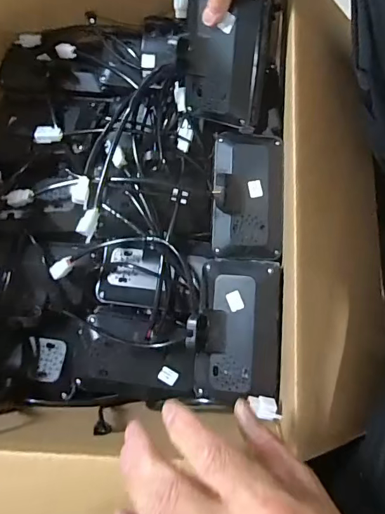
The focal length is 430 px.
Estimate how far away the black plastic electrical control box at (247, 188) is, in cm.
54.5
